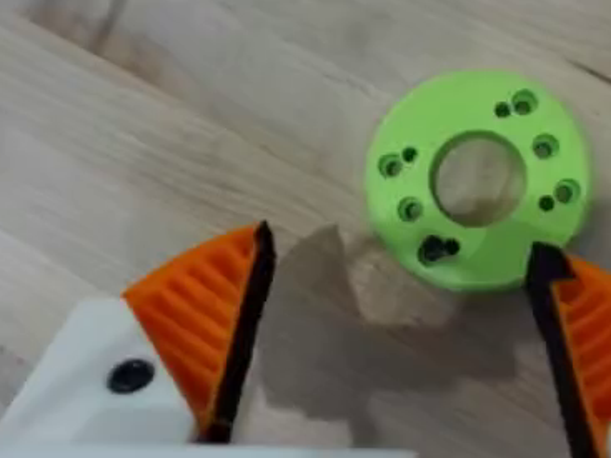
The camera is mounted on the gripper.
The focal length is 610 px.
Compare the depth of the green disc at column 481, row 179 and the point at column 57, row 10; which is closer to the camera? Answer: The green disc at column 481, row 179 is nearer the lens.
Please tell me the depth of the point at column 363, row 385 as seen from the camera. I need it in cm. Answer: Around 25.5 cm.
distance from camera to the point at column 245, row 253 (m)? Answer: The depth is 0.191 m.
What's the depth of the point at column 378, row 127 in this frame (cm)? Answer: Roughly 24.1 cm from the viewpoint.
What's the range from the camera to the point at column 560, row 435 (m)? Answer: Close to 0.233 m.
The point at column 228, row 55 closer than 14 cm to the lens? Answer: No
